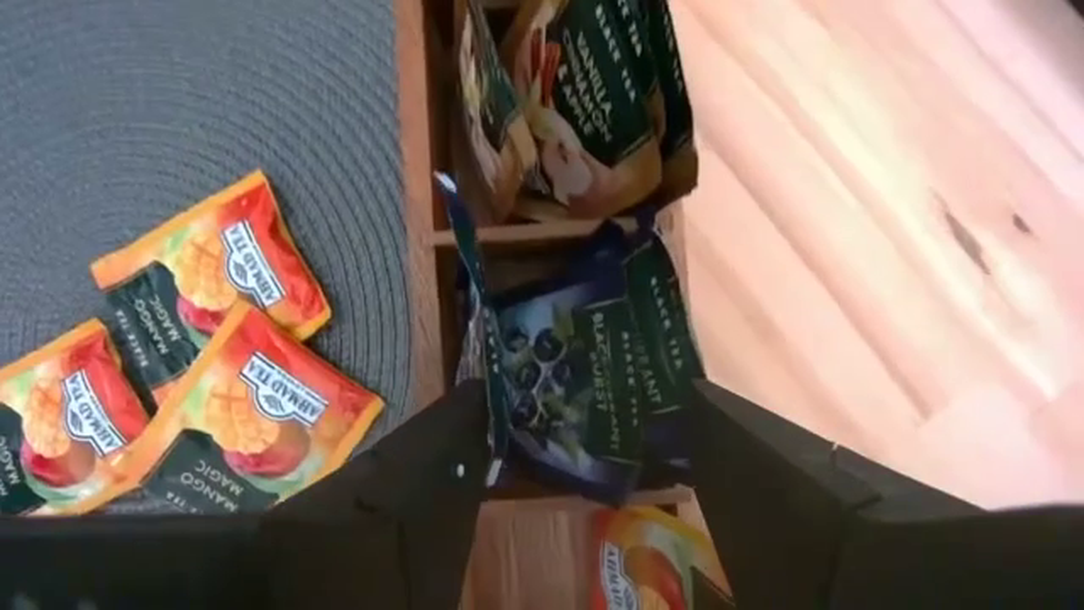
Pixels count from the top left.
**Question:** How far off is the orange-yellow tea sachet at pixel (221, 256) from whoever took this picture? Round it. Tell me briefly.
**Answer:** Along the camera's viewing axis, the orange-yellow tea sachet at pixel (221, 256) is 20cm out.

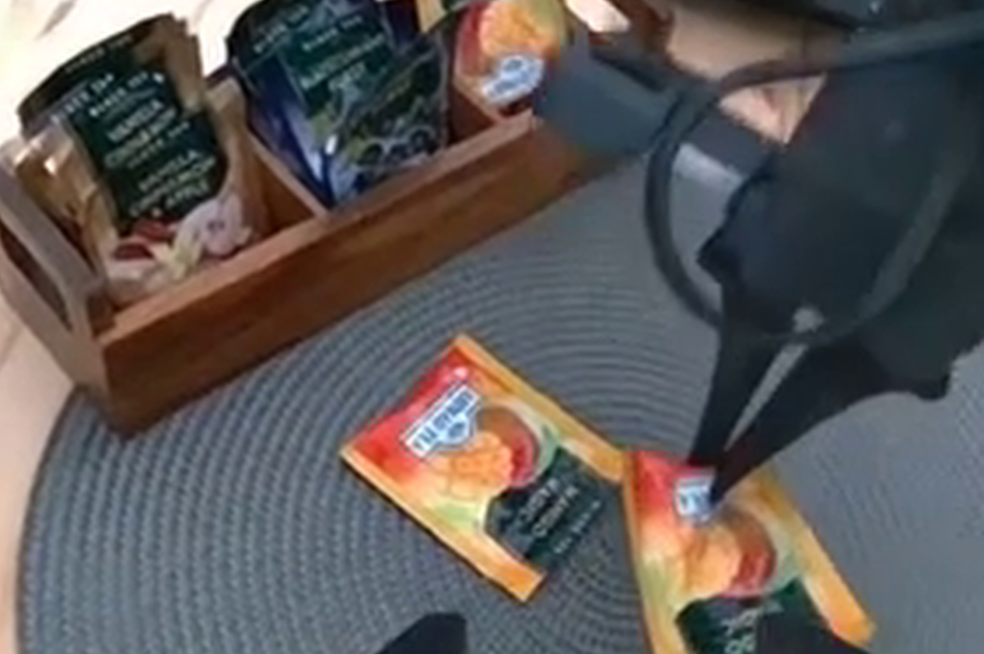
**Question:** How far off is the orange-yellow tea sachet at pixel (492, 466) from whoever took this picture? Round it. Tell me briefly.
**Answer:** Along the camera's viewing axis, the orange-yellow tea sachet at pixel (492, 466) is 37cm out.

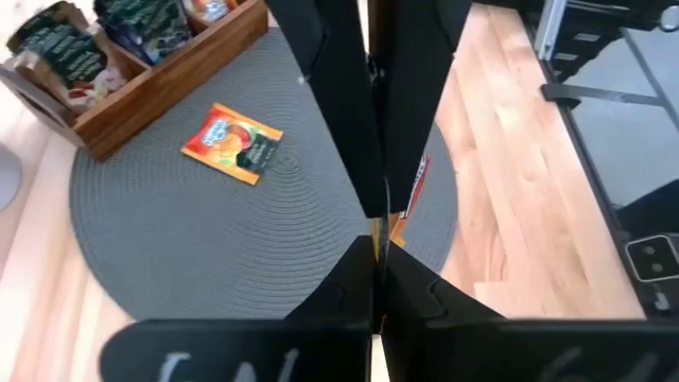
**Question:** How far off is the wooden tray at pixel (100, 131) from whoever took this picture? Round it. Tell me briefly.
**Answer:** Along the camera's viewing axis, the wooden tray at pixel (100, 131) is 28cm out.

